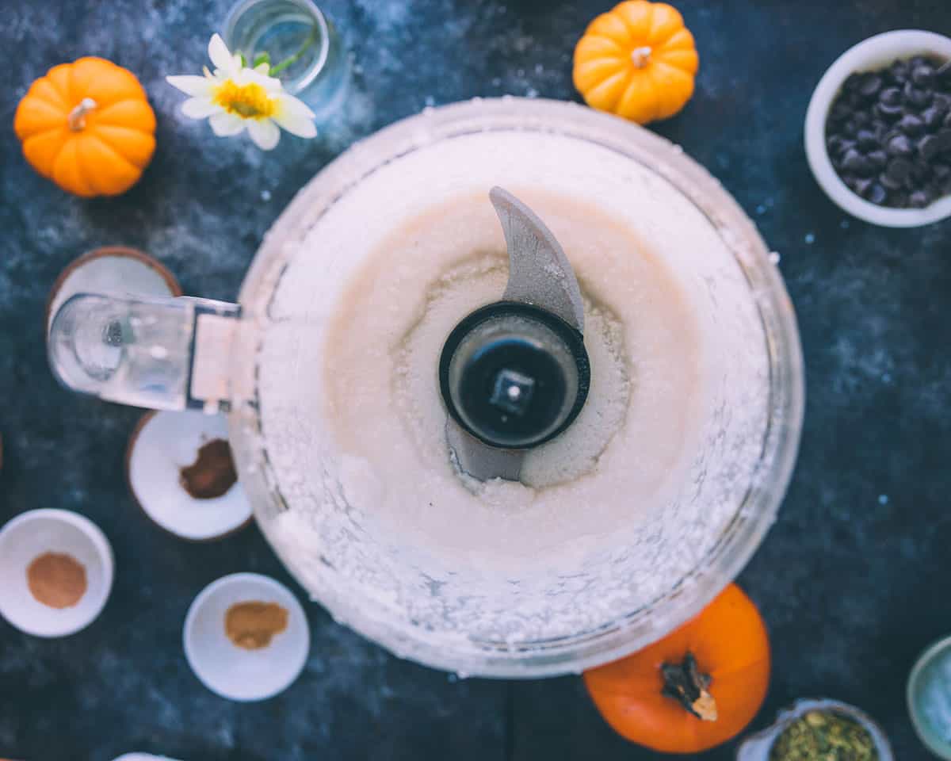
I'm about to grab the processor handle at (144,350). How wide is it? 3.6 cm.
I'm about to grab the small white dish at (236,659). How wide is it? 6.4 cm.
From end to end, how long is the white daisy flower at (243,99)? 6.9 cm.
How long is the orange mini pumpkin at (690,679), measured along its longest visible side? 8.5 cm.
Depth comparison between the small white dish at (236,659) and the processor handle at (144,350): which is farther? The small white dish.
